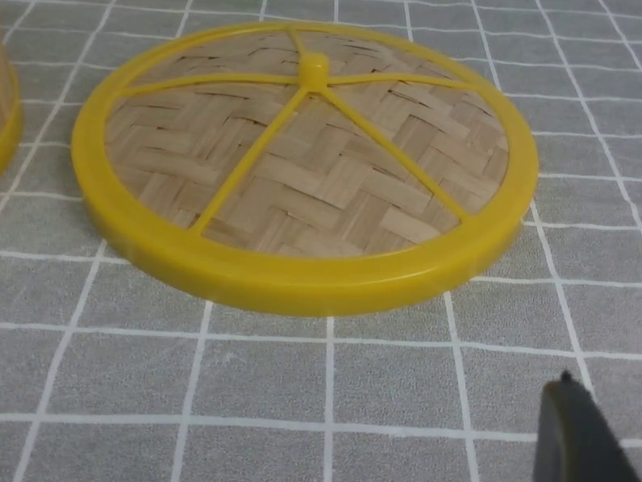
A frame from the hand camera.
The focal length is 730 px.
Q: What is the distance between the camera and the spot at (64,215)? [mm] Leave out the unit.
A: 326
Q: What distance is the spot at (627,311) from the camera at? [mm] Leave out the unit.
A: 301
Q: How far from the camera would you say the spot at (104,31) is? [mm] Leave out the unit.
A: 458
Q: How far would I have to move to get from the spot at (199,345) to the spot at (33,214) in a straight line? [mm] Leave out the unit.
A: 108
Q: Tell me if the spot at (199,345) is beyond 400 millimeters from the camera. Answer yes or no.
A: no
Q: Is the distance from the camera to the spot at (22,200) greater than the distance to the spot at (314,442)? Answer yes or no.
A: yes
Q: What's the camera's distance to the spot at (33,214)? [mm] Leave out the unit.
A: 325
